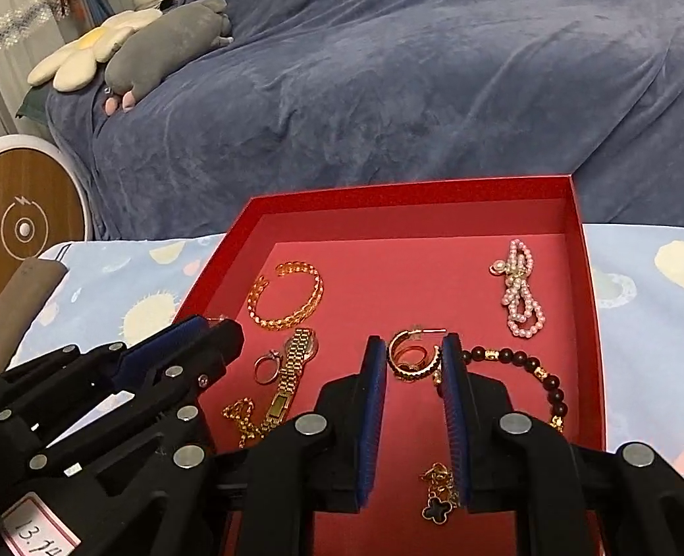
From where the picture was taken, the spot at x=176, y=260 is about 0.377 m away.
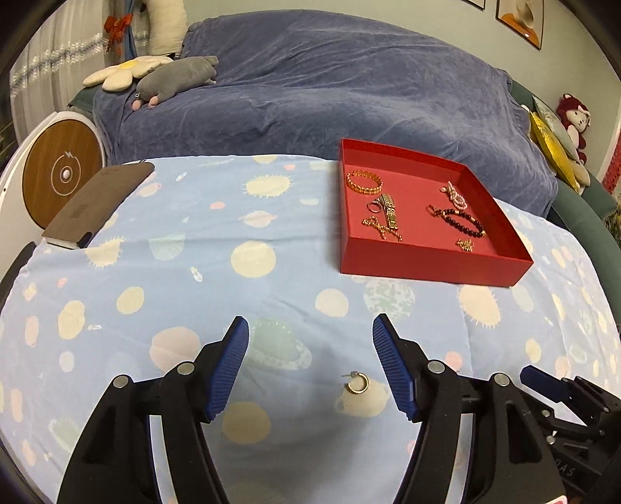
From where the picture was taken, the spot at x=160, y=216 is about 0.267 m away.
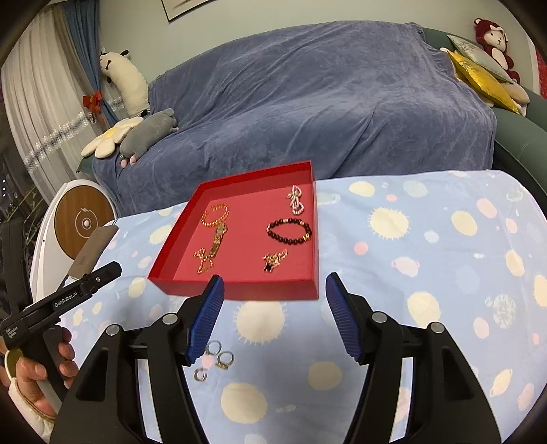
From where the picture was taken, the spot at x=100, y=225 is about 0.951 m away.
